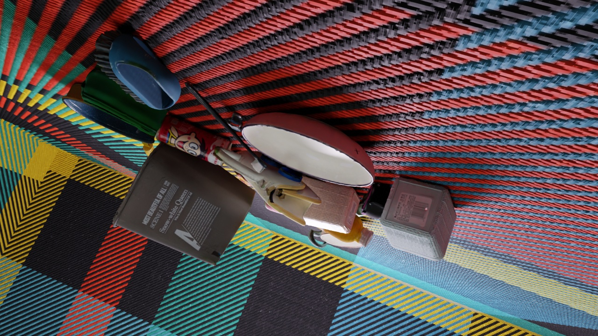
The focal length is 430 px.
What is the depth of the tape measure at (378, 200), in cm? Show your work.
Opposite edges: (381, 183), (369, 217)
True size parallel to the image plane ~ 6.0 cm
Size in pixels = sqrt((381 - 369)**2 + (217 - 183)**2) = 36 px
Depth = focal length * true size / size in pixels = 430 * 6.0 / 36 = 71.7 cm
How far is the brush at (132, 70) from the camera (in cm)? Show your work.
Opposite edges: (99, 36), (175, 103)
True size parallel to the image plane ~ 12.7 cm
Size in pixels = sqrt((175 - 99)**2 + (103 - 36)**2) = 101 px
Depth = focal length * true size / size in pixels = 430 * 12.7 / 101 = 54.1 cm
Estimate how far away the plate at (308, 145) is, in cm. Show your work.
Opposite edges: (247, 121), (374, 175)
True size parallel to the image plane ~ 19.0 cm
Size in pixels = sqrt((374 - 247)**2 + (175 - 121)**2) = 138 px
Depth = focal length * true size / size in pixels = 430 * 19.0 / 138 = 59.2 cm
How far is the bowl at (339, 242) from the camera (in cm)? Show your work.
Opposite edges: (320, 235), (360, 247)
True size parallel to the image plane ~ 11.0 cm
Size in pixels = sqrt((360 - 320)**2 + (247 - 235)**2) = 42 px
Depth = focal length * true size / size in pixels = 430 * 11.0 / 42 = 112.6 cm
